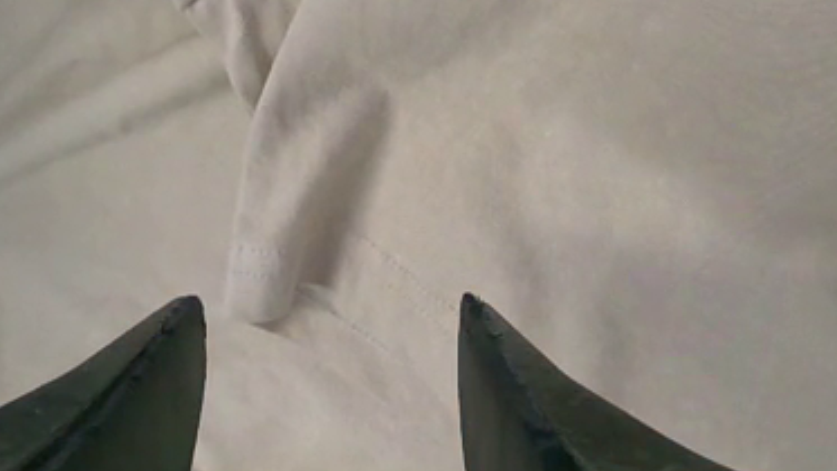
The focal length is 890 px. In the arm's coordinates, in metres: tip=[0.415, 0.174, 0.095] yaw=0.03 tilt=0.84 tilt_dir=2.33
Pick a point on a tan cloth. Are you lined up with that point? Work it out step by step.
Tan cloth: at (622, 1)
Going straight down, the gripper lands at: (537, 212)
Gap right in the image ≈ 0.016 m
Gap up in the image ≈ 0.050 m
Image right, in the arm's axes = (cos(yaw), sin(yaw)) = (cos(0.03), sin(0.03)) = (1.000, 0.030)
Image up, in the arm's axes = (-sin(yaw), cos(yaw)) = (-0.030, 1.000)
Move = gap right × image right + gap up × image up = 0.016 × (1.000, 0.030) + 0.050 × (-0.030, 1.000) = (0.015, 0.050) m
New position = tip + move = (0.415, 0.174) + (0.015, 0.050) = (0.430, 0.224) m
Length of the move = √(0.015² + 0.050²) = 0.052 m
Lined up (within 0.02 m)? 0.052 ≥ 0.02, so no
